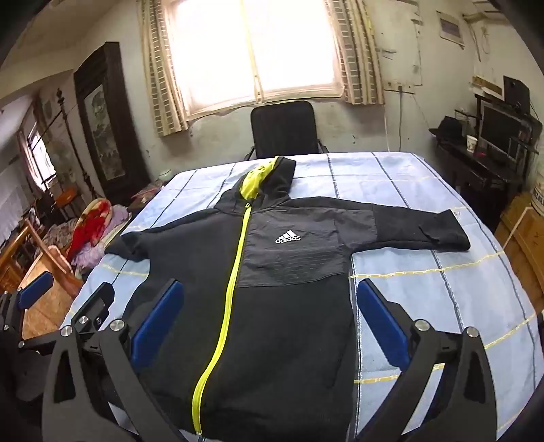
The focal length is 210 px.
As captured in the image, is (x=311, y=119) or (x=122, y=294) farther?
(x=311, y=119)

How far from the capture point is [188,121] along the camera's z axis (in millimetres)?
1342

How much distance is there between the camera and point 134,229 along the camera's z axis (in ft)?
1.465

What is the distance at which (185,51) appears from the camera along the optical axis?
3.323 feet

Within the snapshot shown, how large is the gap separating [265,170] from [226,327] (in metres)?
0.341

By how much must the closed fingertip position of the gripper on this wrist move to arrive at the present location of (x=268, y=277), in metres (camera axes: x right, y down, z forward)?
(-0.003, 0.038, 0.157)

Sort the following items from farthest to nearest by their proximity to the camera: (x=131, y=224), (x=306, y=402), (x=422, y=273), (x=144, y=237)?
(x=131, y=224)
(x=144, y=237)
(x=422, y=273)
(x=306, y=402)

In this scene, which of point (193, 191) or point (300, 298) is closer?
point (300, 298)

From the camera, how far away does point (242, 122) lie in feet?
4.333

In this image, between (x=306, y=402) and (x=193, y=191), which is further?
(x=193, y=191)

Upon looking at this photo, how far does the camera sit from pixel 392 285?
252 mm

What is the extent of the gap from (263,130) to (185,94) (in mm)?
651

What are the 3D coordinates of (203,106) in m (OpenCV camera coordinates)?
(-0.468, -0.830, 1.278)

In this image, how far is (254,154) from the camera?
143.2cm

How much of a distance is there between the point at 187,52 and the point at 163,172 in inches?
40.12

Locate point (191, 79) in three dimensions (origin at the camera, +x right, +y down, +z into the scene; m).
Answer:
(-0.559, -1.037, 1.173)

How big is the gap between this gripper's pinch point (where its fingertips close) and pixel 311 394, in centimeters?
14.8

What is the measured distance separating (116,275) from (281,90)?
131.0 cm

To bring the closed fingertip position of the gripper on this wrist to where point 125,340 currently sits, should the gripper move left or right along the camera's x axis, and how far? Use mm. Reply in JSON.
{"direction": "left", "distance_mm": 58}

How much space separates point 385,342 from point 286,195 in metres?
0.379

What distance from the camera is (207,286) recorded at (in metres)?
0.289

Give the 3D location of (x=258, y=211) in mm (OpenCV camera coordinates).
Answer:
(-22, -23, 405)

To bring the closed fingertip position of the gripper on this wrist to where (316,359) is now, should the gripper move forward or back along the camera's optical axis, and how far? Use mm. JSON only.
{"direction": "forward", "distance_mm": 61}

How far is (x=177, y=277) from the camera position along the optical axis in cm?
30.5

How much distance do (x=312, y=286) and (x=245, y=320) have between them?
9.8 centimetres

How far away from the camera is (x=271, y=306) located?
25.4 centimetres

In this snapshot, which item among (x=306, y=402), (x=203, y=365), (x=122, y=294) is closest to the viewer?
(x=306, y=402)
